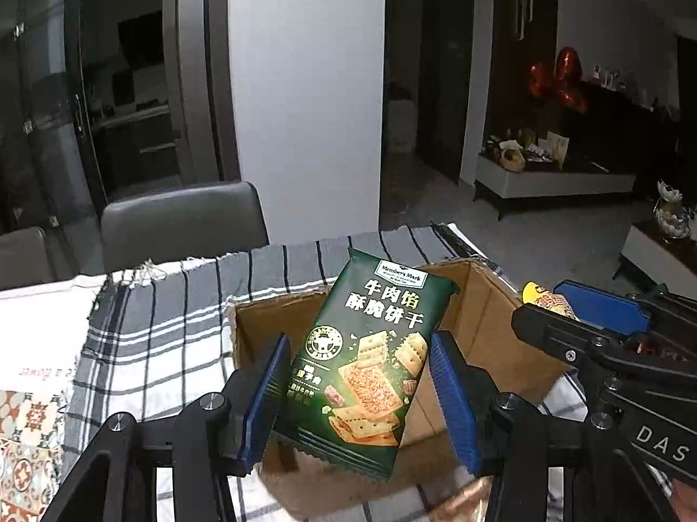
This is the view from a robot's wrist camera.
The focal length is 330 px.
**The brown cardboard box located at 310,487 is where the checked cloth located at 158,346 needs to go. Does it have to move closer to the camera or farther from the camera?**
closer

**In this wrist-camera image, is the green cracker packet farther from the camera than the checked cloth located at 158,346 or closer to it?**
closer

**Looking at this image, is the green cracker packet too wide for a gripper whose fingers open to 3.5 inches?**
no

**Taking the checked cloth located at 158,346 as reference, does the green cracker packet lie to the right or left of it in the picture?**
right

